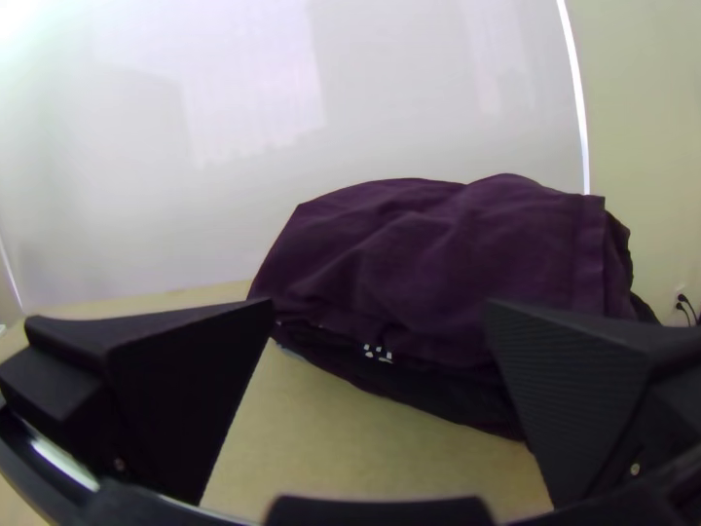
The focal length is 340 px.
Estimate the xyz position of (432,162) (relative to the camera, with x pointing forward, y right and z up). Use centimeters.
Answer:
(62.3, 16.1, 19.7)

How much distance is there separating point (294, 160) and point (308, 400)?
473 millimetres

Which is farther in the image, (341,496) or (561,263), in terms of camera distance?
(341,496)

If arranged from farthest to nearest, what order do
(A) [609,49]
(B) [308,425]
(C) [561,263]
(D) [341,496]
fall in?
(A) [609,49] > (B) [308,425] > (D) [341,496] > (C) [561,263]

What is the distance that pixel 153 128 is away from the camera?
58.9cm

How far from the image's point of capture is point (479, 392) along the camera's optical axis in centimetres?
19.0

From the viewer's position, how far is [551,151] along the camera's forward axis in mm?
614

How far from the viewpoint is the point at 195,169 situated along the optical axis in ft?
2.052

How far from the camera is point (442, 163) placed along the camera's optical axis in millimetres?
623

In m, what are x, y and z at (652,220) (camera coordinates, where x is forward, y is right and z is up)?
(0.598, 0.780, 0.082)

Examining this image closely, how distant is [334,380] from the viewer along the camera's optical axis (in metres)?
0.301

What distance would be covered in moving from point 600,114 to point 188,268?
3.389 ft

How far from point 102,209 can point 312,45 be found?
24.77 inches

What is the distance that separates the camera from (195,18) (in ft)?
1.650

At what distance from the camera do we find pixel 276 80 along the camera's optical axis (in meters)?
0.561

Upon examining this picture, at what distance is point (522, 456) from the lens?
0.174 metres

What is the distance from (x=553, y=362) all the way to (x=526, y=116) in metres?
0.697

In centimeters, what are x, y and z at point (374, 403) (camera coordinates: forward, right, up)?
(26.2, 1.8, -11.8)

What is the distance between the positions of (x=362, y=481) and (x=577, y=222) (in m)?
0.219

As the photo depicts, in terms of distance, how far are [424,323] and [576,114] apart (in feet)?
2.357

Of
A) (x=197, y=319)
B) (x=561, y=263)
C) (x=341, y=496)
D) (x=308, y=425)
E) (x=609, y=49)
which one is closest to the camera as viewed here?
(x=197, y=319)
